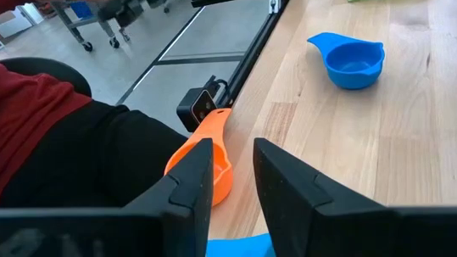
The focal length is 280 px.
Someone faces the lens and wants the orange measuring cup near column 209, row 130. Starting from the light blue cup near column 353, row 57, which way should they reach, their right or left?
Right
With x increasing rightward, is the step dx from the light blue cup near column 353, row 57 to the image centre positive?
No
